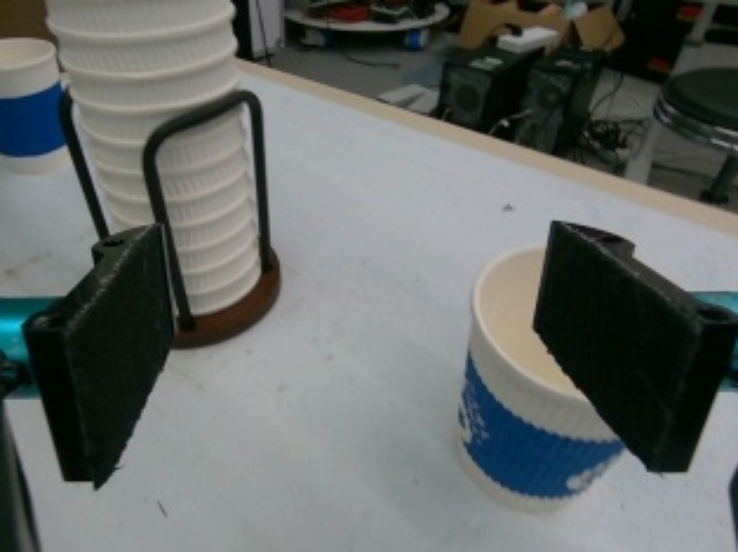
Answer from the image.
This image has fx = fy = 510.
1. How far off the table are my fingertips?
The drop is 5.4 inches.
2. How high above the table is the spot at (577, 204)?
It's 0.0 inches up.
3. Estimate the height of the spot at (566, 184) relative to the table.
It's 0.0 inches up.
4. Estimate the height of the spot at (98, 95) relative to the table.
Its height is 5.4 inches.
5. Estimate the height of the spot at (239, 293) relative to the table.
It's 0.7 inches up.
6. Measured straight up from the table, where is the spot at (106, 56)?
Its height is 6.0 inches.
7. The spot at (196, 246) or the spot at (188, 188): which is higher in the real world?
The spot at (188, 188) is higher.
